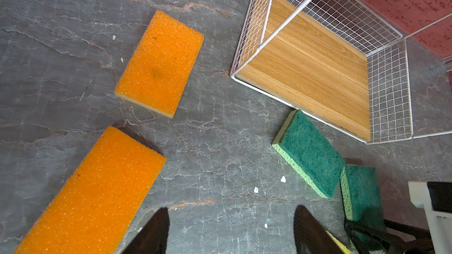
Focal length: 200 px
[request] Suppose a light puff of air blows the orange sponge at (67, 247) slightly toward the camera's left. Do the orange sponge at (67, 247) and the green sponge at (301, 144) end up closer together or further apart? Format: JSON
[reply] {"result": "further apart"}
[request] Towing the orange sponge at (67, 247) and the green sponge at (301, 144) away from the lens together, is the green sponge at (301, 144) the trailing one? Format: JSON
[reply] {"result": "no"}
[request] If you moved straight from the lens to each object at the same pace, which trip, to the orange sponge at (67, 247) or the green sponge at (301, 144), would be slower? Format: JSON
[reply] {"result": "the green sponge"}
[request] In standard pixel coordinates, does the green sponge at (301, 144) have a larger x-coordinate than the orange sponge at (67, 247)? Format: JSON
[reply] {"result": "yes"}
